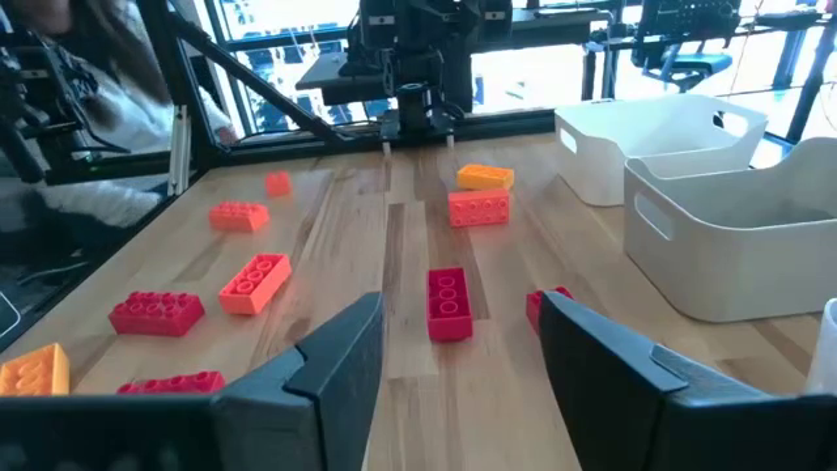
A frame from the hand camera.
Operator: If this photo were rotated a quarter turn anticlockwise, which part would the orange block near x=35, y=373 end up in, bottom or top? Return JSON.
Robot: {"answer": "bottom"}
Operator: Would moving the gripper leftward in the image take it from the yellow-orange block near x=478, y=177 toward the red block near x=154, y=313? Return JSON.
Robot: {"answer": "yes"}
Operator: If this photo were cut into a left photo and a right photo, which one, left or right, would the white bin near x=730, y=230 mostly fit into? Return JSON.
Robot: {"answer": "right"}
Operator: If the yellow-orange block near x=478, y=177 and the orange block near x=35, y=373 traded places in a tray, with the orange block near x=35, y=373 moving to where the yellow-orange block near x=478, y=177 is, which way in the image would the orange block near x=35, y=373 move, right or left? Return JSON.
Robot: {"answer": "right"}
